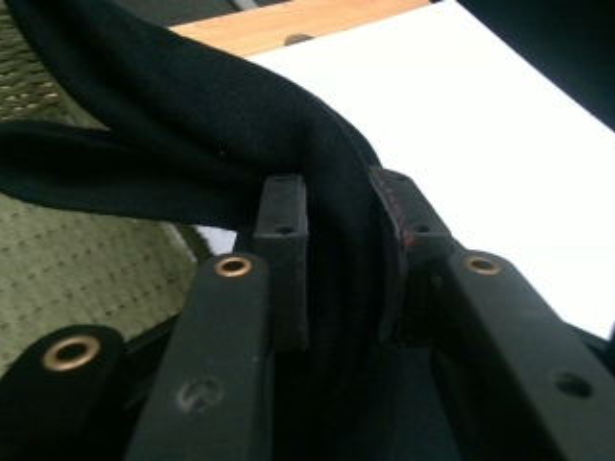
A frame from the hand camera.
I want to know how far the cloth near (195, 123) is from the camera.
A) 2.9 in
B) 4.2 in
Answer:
B)
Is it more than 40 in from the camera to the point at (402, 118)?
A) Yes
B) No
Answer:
B)
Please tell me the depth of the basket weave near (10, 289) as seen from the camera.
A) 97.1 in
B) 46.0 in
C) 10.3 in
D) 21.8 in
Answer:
C)
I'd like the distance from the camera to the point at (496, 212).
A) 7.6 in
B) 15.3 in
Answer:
B)
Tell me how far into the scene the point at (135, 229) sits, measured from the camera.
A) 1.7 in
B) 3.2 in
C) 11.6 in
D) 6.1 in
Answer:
C)
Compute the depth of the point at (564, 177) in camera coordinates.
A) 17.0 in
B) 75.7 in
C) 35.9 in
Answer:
A)
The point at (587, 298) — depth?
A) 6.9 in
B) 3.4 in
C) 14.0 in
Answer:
C)
